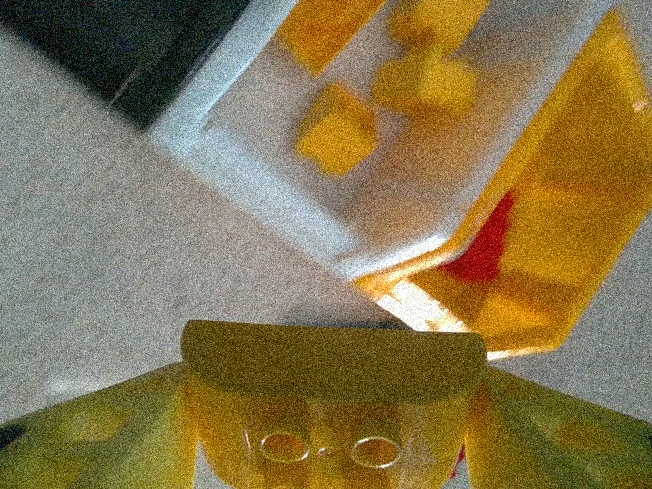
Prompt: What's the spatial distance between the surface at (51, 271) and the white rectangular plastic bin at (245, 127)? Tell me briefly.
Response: Roughly 115 mm in a straight line.

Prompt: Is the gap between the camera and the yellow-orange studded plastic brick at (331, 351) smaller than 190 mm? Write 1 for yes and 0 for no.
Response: 1

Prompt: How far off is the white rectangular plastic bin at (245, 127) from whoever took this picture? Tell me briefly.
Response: 202 mm from the camera.

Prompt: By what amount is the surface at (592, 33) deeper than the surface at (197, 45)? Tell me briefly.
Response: 54 mm, approximately.

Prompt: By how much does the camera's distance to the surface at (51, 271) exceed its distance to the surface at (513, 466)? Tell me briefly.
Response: Around 120 mm, I think.

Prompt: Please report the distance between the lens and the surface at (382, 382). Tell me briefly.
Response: 76 mm or so.

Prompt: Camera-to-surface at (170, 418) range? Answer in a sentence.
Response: That's 73 mm.

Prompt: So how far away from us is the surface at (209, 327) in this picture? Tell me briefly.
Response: Estimated at 85 mm.

